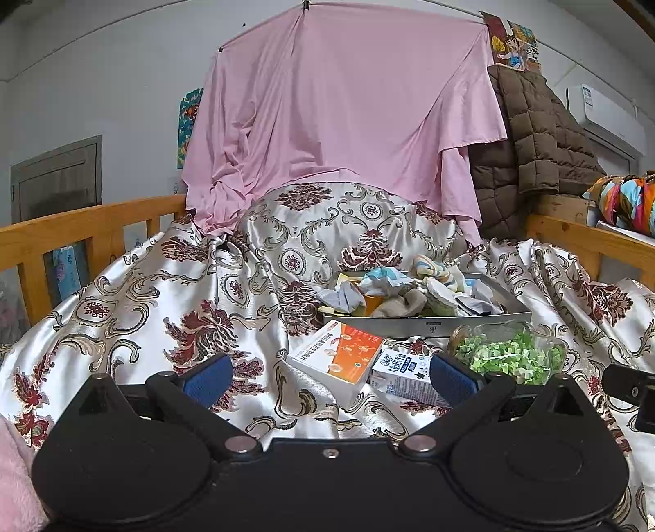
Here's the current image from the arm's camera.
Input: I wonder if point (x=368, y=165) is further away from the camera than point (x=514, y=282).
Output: Yep.
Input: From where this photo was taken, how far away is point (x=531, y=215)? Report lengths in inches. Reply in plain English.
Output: It's 30.8in away.
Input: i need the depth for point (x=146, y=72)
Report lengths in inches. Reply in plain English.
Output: Roughly 39.6in from the viewpoint.
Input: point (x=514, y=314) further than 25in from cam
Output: Nope.
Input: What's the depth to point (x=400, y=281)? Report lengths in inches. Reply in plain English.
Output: I'd estimate 19.4in.
